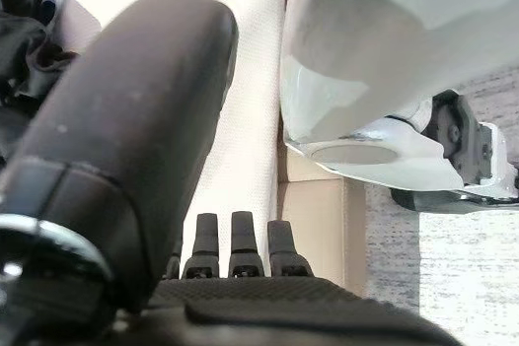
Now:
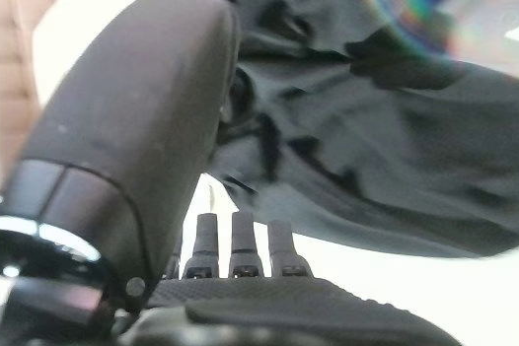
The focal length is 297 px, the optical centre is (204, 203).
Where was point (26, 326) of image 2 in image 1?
on the gripper
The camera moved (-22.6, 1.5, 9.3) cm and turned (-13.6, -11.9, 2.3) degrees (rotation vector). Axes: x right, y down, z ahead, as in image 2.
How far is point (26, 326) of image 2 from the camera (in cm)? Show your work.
Same point in image 1: it moves with the camera, so can't triangulate
Depth ≈ 5.3 cm
